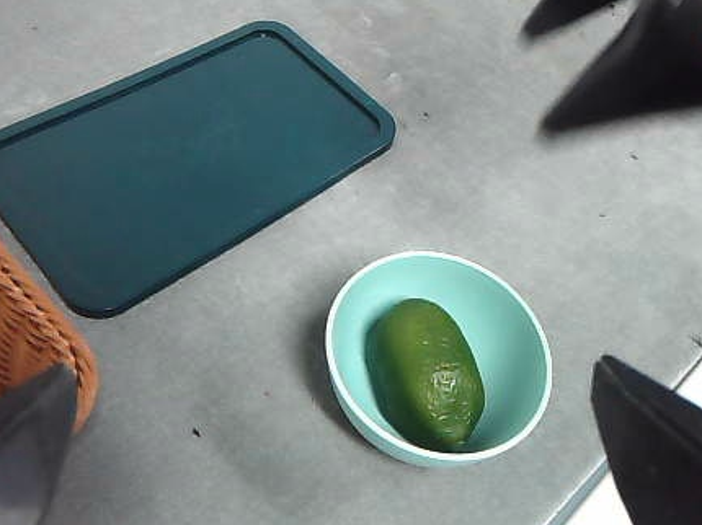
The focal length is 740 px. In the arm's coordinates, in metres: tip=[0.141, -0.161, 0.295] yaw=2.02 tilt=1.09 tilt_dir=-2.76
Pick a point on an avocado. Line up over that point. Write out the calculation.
Avocado: at (423, 374)
Going straight down, the gripper lands: below the image
Offset right in the image ≈ 0.071 m
Offset up in the image ≈ 0.132 m
Image right, in the arm's axes = (cos(yaw), sin(yaw)) = (cos(2.02), sin(2.02)) = (-0.434, 0.901)
Image up, in the arm's axes = (-sin(yaw), cos(yaw)) = (-0.901, -0.434)
Move = offset right × image right + offset up × image up = 0.071 × (-0.434, 0.901) + 0.132 × (-0.901, -0.434) = (-0.150, 0.007) m
Goal = tip + move = (0.141, -0.161) + (-0.150, 0.007) = (-0.009, -0.154) m
Distance to move = √((-0.150)² + 0.007²) = 0.150 m
Lined up already (within 0.02 m)? 0.150 ≥ 0.02, so no
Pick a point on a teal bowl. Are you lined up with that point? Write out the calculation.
Teal bowl: at (516, 330)
Going straight down, the gripper lands: below the image
Offset right in the image ≈ 0.128 m
Offset up in the image ≈ 0.164 m
Image right, in the arm's axes = (cos(yaw), sin(yaw)) = (cos(2.02), sin(2.02)) = (-0.434, 0.901)
Image up, in the arm's axes = (-sin(yaw), cos(yaw)) = (-0.901, -0.434)
Move = offset right × image right + offset up × image up = 0.128 × (-0.434, 0.901) + 0.164 × (-0.901, -0.434) = (-0.203, 0.044) m
Goal = tip + move = (0.141, -0.161) + (-0.203, 0.044) = (-0.062, -0.117) m
Distance to move = √((-0.203)² + 0.044²) = 0.208 m
Lined up (within 0.02 m)? 0.208 ≥ 0.02, so no
